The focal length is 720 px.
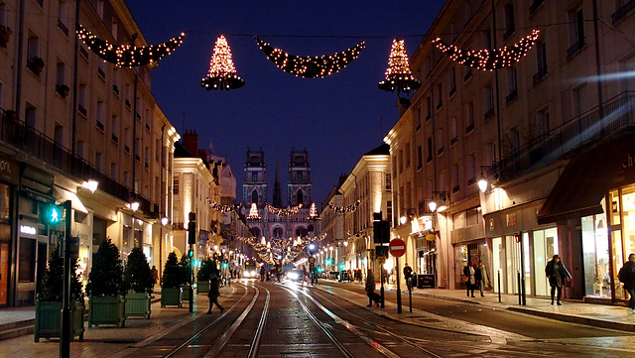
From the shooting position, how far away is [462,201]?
39.9 metres

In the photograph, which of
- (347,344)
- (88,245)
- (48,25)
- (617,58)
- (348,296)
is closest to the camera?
(347,344)

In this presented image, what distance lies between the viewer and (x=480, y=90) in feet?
121

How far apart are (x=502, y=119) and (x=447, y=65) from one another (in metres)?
10.1

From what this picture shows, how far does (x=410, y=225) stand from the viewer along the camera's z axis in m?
55.3

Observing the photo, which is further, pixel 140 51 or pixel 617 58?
pixel 617 58

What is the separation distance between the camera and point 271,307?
95.4 ft

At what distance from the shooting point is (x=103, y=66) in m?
36.3

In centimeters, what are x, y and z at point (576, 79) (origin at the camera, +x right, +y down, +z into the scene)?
(933, -357, 2578)

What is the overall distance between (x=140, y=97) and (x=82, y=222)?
53.1ft

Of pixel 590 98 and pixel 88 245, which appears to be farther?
pixel 88 245

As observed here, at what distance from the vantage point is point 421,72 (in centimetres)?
5150

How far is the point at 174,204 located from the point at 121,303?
164 feet

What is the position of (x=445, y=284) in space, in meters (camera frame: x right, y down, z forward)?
(8.09, 6.62, 45.12)

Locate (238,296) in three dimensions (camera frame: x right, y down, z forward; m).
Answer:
(-4.59, 6.82, 41.72)

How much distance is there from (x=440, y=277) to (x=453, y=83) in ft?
41.6

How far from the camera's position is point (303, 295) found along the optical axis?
42.6m

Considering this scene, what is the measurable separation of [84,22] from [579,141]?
71.0 ft

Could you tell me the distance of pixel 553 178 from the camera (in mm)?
26875

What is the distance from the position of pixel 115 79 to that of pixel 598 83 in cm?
2588

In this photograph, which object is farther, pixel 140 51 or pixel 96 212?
pixel 96 212

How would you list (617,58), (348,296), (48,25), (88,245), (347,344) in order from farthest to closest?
(348,296)
(88,245)
(48,25)
(617,58)
(347,344)

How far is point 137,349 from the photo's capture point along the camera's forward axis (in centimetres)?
1430
